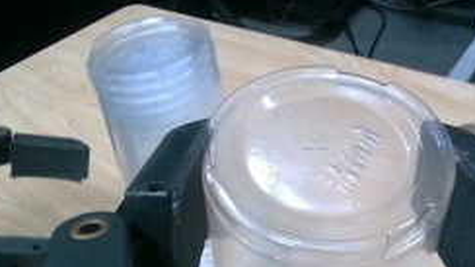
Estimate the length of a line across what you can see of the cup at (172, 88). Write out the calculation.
Real span ≈ 4.7 cm
Edge pixels: (104, 111), (219, 73)
Span in the image = √((219 - 104)² + (111 - 73)²) = 121 px
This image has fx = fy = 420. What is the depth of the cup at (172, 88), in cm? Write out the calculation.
Depth = focal length · real span / span in the image = 420 · 4.7 / 121 = 16.3 cm
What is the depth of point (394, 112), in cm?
8.1
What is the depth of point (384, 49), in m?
1.643
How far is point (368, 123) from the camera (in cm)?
7.9
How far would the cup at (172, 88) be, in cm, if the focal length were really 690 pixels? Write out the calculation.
Depth = focal length · real span / span in the image = 690 · 4.7 / 121 = 26.8 cm
